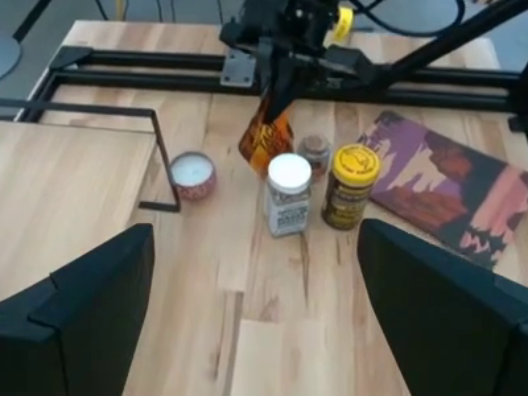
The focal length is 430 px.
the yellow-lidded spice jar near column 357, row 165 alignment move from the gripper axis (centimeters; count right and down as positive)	13.1, 9.4
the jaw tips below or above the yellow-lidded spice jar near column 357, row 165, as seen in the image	below
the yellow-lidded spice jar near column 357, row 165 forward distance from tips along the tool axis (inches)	12.9
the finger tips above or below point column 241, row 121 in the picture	below
